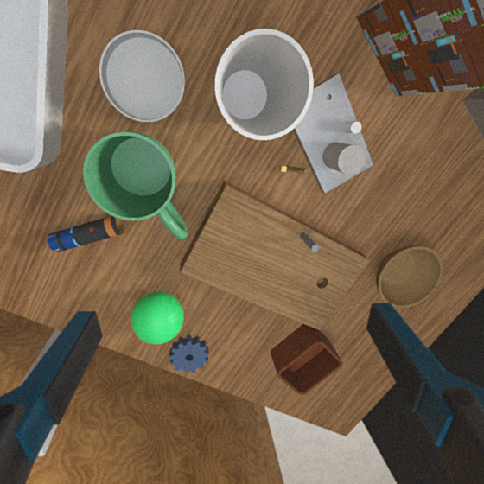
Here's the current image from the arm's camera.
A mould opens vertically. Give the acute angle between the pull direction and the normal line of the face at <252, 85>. 0 deg
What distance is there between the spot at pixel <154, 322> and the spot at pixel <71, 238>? 11.8 cm
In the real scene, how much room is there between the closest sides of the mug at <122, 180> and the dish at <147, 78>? 1.0 cm
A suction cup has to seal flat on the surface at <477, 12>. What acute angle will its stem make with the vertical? 90 deg
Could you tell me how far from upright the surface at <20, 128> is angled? 90 deg
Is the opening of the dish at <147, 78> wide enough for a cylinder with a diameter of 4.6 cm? yes
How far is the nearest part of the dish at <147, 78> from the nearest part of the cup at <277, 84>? 3.0 cm
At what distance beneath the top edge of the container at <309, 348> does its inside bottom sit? 3.8 cm
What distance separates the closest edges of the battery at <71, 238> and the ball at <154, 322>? 7.2 cm
